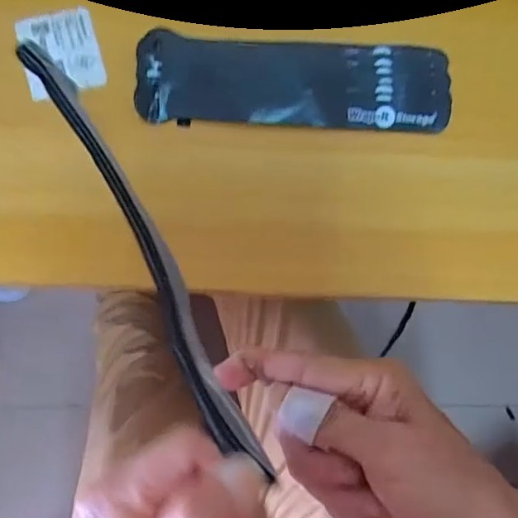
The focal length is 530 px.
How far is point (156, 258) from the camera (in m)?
0.191
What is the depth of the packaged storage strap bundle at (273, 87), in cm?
34.4
